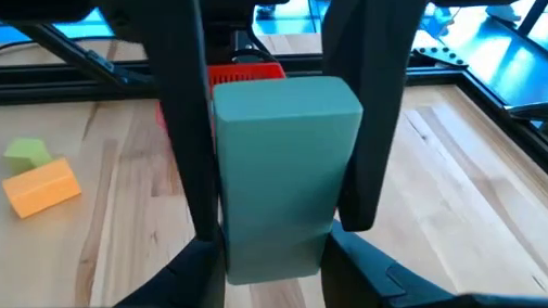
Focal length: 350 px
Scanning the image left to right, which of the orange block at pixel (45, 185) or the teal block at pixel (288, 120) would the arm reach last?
The teal block
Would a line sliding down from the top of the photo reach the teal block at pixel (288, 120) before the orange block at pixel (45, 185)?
Yes
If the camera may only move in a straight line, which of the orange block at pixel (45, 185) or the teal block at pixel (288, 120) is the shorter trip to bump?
The teal block
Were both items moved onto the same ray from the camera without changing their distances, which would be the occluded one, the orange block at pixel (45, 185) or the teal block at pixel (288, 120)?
The orange block
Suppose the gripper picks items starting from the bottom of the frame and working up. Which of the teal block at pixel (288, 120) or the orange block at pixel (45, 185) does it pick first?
The orange block
